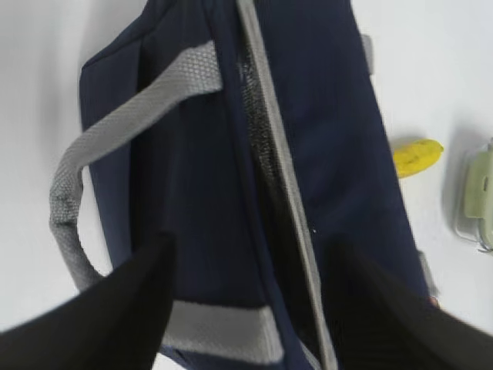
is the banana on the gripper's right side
Yes

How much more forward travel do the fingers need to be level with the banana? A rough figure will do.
Around 34cm

